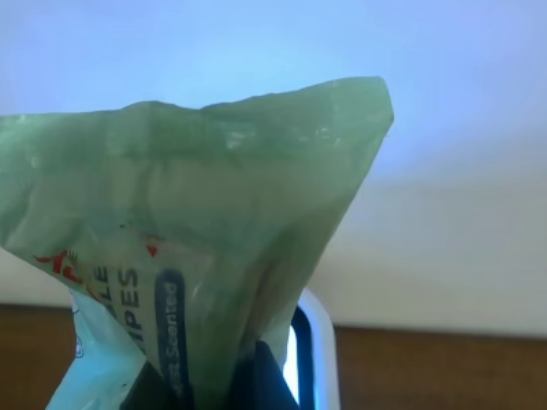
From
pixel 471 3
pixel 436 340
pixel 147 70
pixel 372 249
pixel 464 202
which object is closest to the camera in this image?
pixel 471 3

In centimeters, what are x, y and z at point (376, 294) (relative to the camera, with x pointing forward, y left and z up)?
(23.9, -5.2, -4.6)

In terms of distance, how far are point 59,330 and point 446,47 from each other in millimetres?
277

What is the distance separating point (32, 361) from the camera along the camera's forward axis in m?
0.271

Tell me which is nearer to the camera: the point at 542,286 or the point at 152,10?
the point at 152,10

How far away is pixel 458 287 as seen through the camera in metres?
0.226

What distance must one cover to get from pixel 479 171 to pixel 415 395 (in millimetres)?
112

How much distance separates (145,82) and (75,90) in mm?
33

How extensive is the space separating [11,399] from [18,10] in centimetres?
23.1

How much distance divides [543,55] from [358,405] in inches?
6.55

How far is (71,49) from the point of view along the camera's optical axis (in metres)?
0.160

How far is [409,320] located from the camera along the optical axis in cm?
24.2

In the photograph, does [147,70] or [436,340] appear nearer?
[147,70]

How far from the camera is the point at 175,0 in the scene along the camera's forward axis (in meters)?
0.141

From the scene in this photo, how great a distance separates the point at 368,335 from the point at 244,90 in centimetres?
15.1

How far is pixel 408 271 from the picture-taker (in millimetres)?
223

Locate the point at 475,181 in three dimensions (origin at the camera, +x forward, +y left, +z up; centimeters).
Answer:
(18.2, -7.6, 0.9)

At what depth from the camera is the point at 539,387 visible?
218 mm

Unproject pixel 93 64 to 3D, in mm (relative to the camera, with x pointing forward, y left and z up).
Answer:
(164, 70, 54)

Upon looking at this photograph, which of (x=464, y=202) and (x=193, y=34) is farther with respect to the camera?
(x=464, y=202)

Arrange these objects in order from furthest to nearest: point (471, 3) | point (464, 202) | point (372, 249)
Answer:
point (372, 249) > point (464, 202) > point (471, 3)

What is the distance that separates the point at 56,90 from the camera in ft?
0.571

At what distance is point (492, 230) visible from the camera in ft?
0.652
